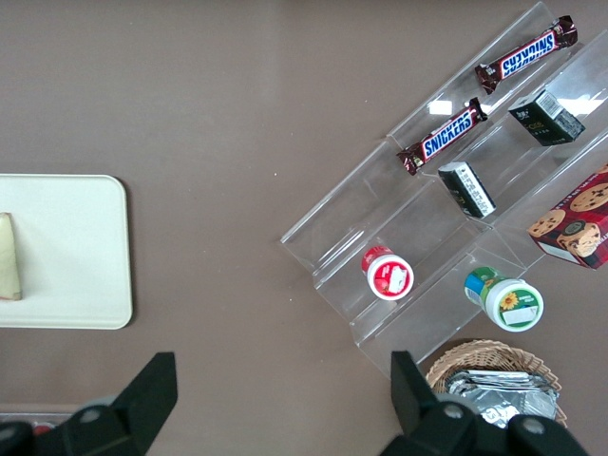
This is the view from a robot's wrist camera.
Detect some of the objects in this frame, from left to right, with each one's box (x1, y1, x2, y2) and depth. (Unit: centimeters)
- clear acrylic organizer: [280, 3, 608, 375], 59.6 cm
- red-labeled white jar: [361, 245, 414, 300], 40.6 cm
- brown candy bar: [397, 98, 487, 175], 51.4 cm
- wicker basket: [427, 340, 566, 428], 61.3 cm
- green-labeled white jar: [465, 267, 543, 332], 37.8 cm

